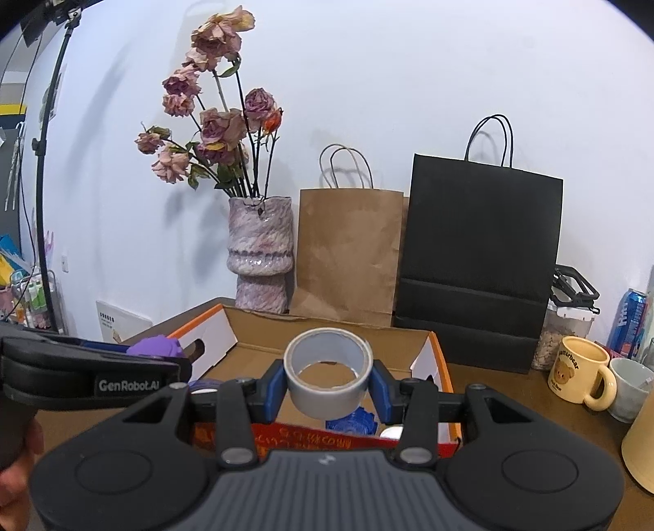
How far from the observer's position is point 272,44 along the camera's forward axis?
530mm

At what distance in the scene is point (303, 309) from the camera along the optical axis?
23.55 inches

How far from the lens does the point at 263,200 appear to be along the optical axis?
0.515m

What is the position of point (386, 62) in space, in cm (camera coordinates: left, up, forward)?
(-11.7, 47.0, 47.1)

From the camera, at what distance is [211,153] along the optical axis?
43.7 cm

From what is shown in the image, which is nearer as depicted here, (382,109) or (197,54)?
(197,54)

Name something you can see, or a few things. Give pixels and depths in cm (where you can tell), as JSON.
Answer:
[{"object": "purple lid", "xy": [155, 347], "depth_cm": 19.1}, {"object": "white cup", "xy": [632, 386]}, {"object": "yellow bear mug", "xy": [581, 374], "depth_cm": 32.3}, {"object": "food jar", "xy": [566, 327], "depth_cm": 39.4}]

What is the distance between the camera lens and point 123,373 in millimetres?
96

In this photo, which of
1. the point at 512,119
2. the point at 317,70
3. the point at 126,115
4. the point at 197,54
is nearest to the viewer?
the point at 197,54

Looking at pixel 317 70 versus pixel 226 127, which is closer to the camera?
pixel 226 127

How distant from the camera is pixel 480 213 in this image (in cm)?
40.9

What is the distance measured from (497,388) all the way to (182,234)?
31.98 inches

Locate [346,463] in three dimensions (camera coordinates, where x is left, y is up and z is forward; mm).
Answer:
(-4, -34, 54)

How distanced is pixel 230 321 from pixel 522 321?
0.473 metres

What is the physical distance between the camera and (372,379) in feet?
0.415

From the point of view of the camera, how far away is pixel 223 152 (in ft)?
1.440

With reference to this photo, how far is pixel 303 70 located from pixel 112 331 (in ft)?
3.835

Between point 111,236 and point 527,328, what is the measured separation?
124.8 centimetres
